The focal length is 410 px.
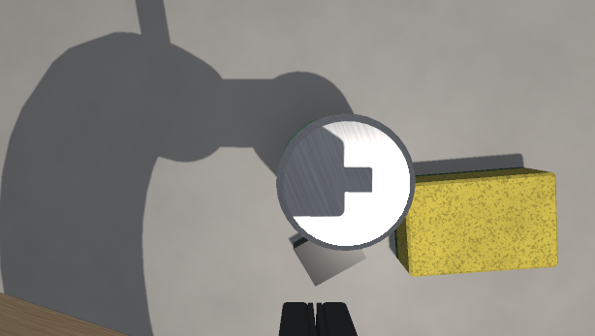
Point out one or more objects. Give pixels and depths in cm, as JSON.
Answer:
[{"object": "sponge", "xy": [480, 223], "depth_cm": 29.0}, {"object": "block", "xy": [325, 259], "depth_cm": 31.5}, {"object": "can", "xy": [345, 181], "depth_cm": 21.5}]

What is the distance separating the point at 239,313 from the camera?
336 millimetres

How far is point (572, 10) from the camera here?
315 mm

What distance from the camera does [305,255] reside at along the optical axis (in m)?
0.31

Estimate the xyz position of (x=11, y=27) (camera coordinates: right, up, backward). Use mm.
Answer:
(-227, 111, -311)

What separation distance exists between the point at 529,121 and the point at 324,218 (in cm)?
20.6

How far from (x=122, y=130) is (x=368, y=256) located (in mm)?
222

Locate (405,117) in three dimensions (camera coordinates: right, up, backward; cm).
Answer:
(8.4, 3.9, -32.2)

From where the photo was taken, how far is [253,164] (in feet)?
1.06

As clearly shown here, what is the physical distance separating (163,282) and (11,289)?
0.13 metres

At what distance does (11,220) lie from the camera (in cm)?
32.6

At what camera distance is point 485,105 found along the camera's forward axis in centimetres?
32.1

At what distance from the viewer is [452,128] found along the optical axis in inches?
12.71

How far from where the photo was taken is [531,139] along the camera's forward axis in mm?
325
